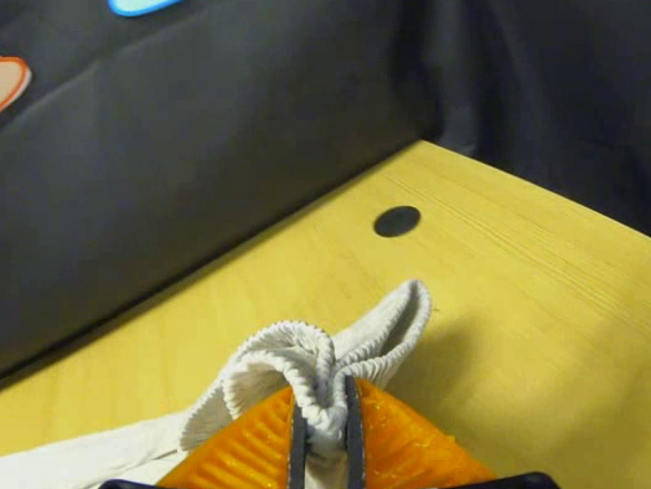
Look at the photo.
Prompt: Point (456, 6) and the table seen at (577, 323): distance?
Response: 55.0 cm

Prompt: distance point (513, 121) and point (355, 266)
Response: 44.6 cm

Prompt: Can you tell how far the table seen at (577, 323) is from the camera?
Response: 23.8 cm

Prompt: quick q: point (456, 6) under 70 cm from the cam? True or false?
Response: true

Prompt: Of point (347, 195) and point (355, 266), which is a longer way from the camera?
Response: point (347, 195)

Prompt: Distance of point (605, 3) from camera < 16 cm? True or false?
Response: false

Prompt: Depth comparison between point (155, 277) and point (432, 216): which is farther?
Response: point (155, 277)

